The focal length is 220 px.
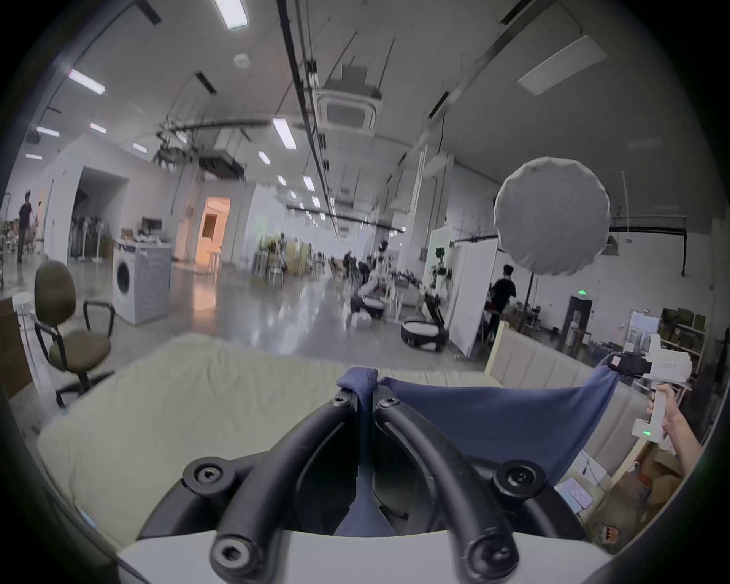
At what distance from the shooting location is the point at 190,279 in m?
3.964

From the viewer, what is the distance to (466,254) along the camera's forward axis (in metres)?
3.588

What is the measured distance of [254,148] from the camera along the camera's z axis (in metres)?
5.789

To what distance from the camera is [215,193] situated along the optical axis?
5.591m

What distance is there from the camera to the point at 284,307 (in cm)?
384.4

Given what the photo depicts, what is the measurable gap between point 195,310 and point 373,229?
6.075 m

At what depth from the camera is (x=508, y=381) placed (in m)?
1.087

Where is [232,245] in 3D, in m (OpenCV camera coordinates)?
(-4.312, -1.527, 6.066)

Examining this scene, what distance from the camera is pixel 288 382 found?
0.857 m

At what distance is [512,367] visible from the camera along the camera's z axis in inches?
43.06

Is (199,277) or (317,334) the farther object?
(199,277)

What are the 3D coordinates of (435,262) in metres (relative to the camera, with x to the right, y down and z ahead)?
(1.038, -0.445, 3.081)

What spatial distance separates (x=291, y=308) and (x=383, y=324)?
1.746 metres

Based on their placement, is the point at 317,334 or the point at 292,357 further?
the point at 317,334

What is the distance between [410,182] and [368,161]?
1.758m

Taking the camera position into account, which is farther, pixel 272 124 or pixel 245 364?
pixel 272 124

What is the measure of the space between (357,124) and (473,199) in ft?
17.336
